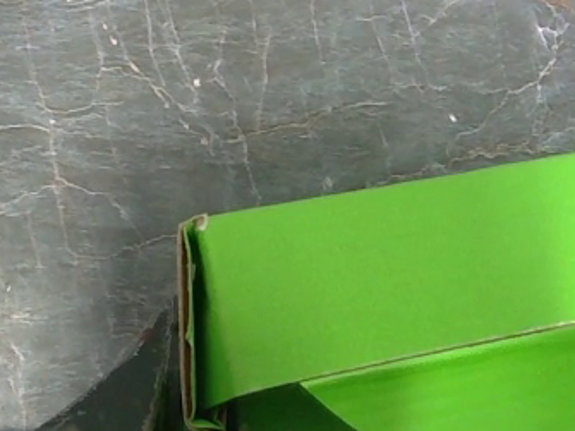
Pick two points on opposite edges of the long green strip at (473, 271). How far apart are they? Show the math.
Real size: about 2.2 cm
Opposite edges: (457, 175), (486, 341)
Size in pixels = sqrt((486 - 457)^2 + (341 - 175)^2) = 169 px
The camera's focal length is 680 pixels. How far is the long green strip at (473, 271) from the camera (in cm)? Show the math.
Depth = focal length * real size / size in pixels = 680 * 2.2 / 169 = 8.9 cm
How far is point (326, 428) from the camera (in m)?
0.082
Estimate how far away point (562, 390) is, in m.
0.162
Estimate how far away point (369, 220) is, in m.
0.086
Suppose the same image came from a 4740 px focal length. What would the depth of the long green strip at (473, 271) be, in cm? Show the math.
Depth = focal length * real size / size in pixels = 4740 * 2.2 / 169 = 61.7 cm
